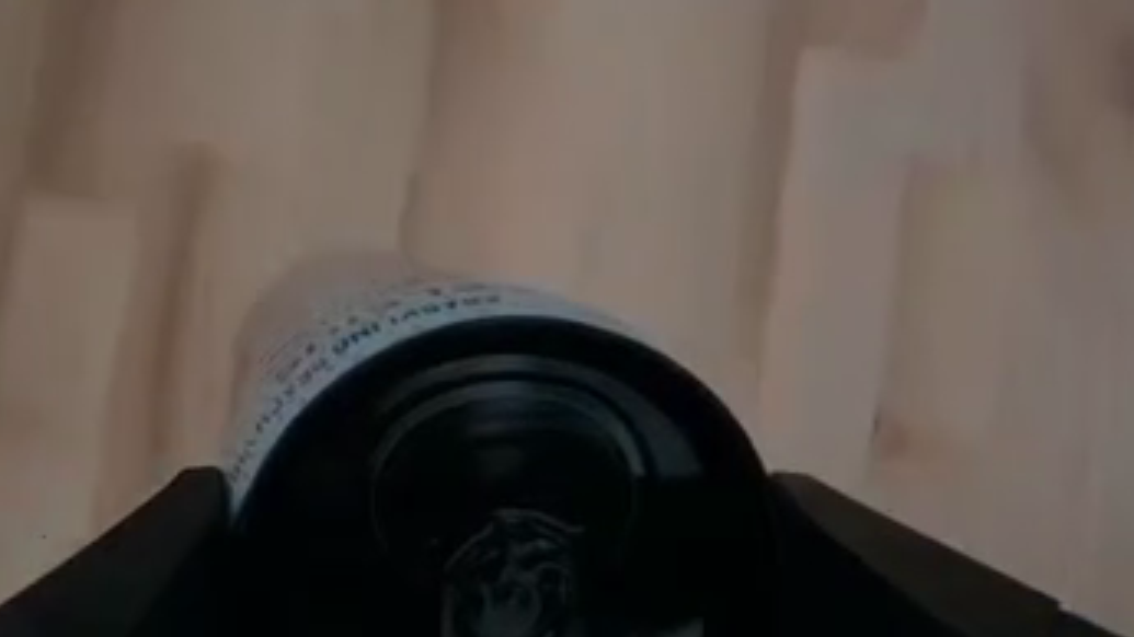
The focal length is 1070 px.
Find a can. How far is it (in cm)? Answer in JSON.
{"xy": [497, 622], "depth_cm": 9.1}
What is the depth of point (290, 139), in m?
0.38
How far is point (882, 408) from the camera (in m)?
0.39
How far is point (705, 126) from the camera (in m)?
0.39
